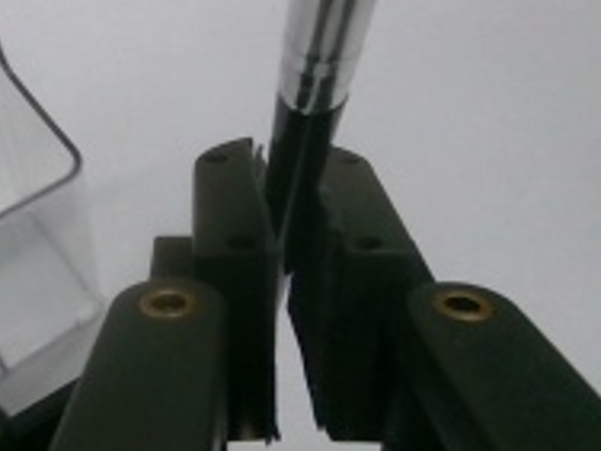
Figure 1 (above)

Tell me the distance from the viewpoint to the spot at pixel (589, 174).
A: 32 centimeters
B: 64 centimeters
A
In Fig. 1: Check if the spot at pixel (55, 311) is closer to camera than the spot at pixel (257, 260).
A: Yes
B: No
B
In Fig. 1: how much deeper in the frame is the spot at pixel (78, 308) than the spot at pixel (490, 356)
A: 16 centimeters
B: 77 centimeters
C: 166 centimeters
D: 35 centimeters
A
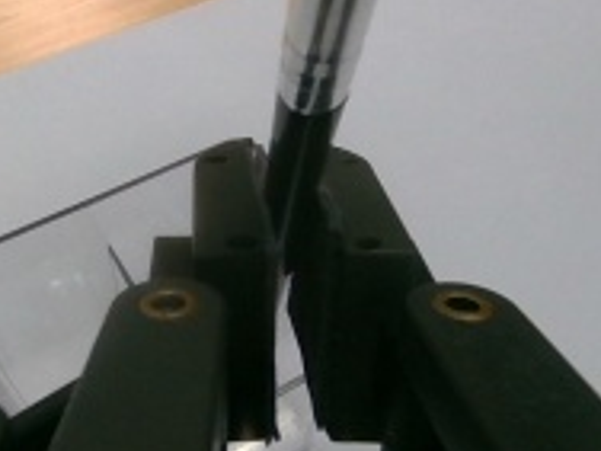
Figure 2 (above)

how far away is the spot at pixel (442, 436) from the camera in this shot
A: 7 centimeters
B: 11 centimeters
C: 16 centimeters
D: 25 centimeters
A
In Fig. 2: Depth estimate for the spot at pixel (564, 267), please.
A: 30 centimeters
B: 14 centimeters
A
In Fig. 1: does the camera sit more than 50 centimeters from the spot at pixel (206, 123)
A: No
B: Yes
A
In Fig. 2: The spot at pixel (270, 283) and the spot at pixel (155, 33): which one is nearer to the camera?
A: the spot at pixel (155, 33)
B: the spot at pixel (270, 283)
B
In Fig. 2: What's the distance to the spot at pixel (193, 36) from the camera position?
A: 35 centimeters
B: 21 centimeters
A
